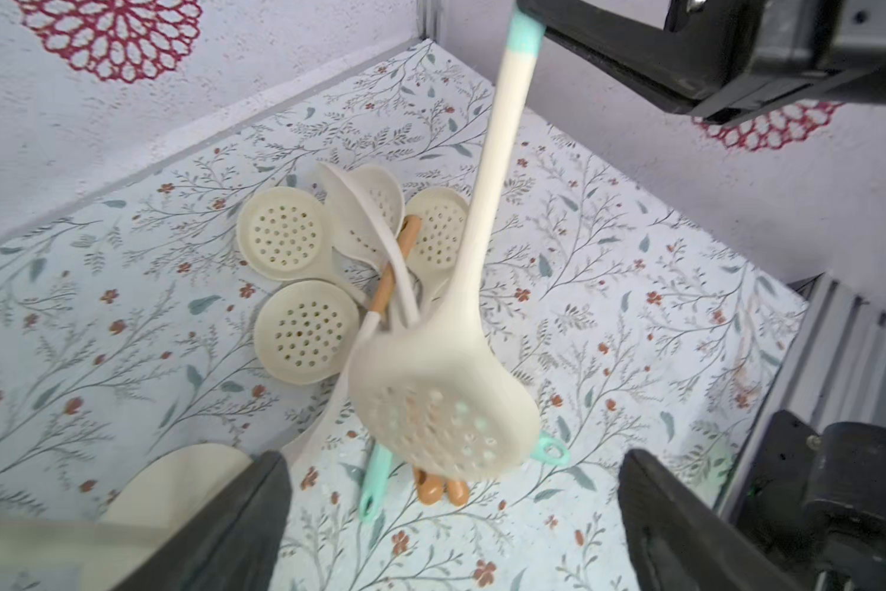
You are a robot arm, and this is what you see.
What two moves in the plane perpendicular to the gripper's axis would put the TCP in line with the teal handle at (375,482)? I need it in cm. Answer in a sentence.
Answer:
To center the teal handle at (375,482) on the tool axis, the gripper moves 7.9 centimetres left and 25.1 centimetres down.
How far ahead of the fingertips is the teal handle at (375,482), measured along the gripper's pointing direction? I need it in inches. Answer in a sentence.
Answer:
To be level with the teal handle at (375,482), the gripper must still advance 6.6 inches.
